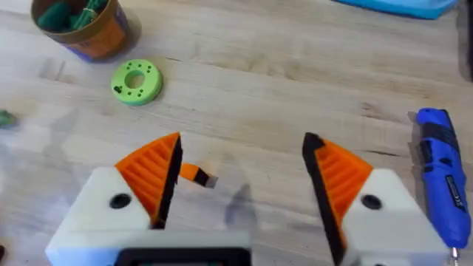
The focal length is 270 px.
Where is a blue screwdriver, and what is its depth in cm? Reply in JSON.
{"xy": [437, 177], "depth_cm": 38.5}
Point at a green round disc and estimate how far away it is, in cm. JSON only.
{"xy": [137, 81], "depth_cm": 50.3}
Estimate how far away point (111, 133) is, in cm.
47.7
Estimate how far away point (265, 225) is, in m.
0.413
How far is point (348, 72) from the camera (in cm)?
48.7
